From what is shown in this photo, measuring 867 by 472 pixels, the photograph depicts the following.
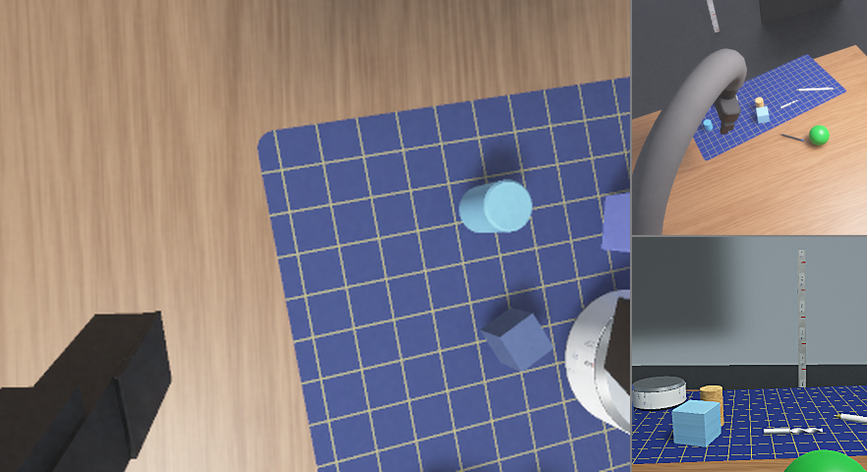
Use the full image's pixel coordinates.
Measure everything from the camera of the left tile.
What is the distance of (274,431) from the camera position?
28.1 centimetres

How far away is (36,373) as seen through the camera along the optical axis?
265 mm

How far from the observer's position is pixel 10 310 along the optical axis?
263 millimetres

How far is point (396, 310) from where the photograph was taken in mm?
291

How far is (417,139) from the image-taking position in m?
0.294

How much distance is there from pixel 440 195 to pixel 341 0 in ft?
0.428

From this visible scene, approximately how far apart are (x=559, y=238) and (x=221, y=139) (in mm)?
216

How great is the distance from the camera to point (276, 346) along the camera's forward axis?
28.1cm

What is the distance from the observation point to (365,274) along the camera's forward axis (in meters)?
0.289

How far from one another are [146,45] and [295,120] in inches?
3.64

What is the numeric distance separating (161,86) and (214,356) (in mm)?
154

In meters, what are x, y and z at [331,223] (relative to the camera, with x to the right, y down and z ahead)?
(0.010, -0.007, 0.286)

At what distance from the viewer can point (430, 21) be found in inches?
11.69

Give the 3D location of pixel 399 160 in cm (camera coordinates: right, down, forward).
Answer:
(5.1, -4.5, 29.3)
